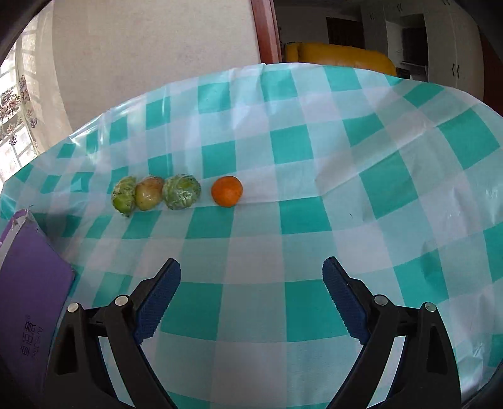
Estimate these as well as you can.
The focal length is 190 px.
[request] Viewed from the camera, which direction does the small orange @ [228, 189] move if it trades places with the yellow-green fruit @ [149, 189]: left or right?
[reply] left
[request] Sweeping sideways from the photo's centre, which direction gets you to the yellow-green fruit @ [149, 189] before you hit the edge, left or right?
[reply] left
